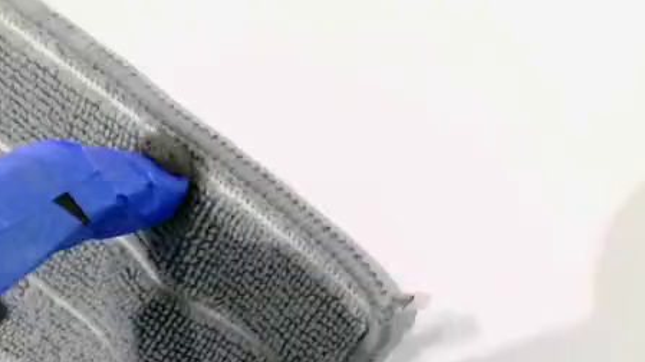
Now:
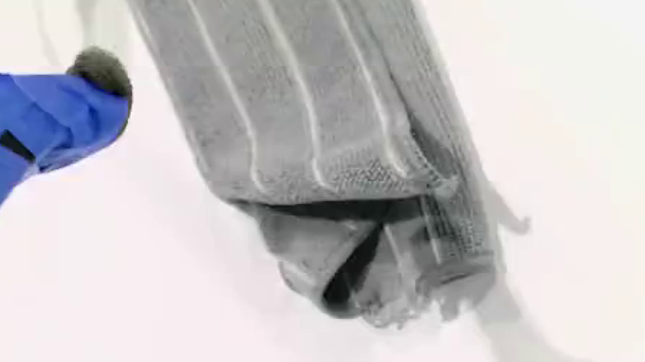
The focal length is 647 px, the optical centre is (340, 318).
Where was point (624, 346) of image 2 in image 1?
out of view
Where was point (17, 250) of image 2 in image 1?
out of view
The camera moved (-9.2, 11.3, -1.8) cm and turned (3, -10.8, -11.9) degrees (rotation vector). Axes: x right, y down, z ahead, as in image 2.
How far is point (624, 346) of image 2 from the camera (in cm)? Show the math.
Same point in image 1: out of view, so can't triangulate
Depth by eye ≈ 21.3 cm
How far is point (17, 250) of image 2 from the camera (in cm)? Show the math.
Same point in image 1: out of view, so can't triangulate
Depth by eye ≈ 37.2 cm
